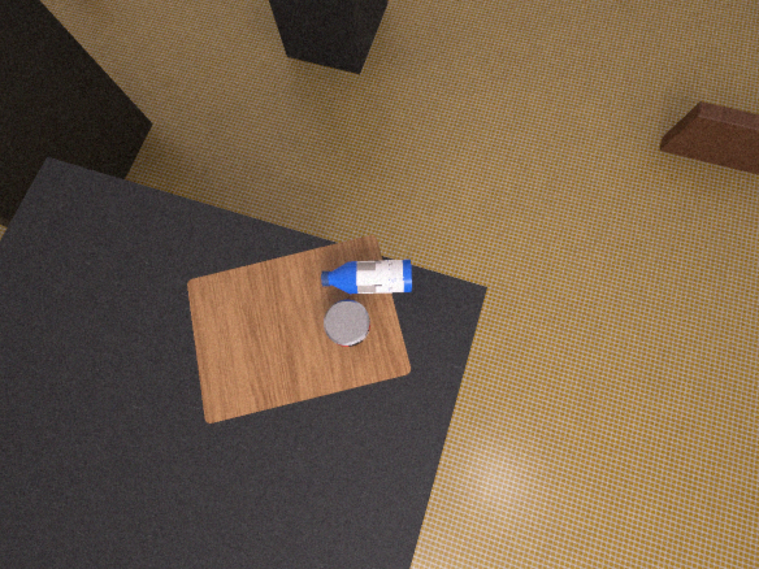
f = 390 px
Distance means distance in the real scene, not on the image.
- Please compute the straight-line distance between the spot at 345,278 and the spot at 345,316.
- roughly 0.069m
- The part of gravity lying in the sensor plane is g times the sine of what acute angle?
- roughly 15°
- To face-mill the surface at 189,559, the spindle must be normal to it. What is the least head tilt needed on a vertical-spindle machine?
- roughly 0°
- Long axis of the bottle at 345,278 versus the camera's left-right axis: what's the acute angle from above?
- roughly 1°
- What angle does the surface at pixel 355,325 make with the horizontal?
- roughly 0°
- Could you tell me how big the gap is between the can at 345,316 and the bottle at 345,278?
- roughly 0.012m
